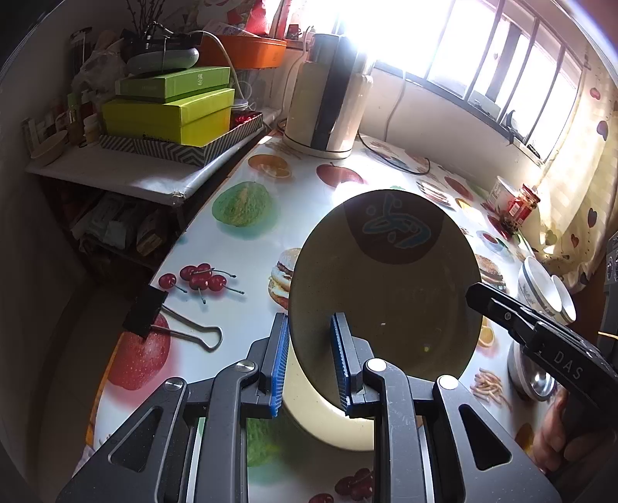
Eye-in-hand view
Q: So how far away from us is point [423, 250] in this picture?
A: 6.0 in
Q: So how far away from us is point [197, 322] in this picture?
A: 7.3 in
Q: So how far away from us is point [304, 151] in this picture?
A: 16.0 in
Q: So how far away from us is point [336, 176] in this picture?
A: 14.9 in
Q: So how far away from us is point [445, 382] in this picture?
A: 2.5 in
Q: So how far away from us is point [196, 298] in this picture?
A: 7.8 in
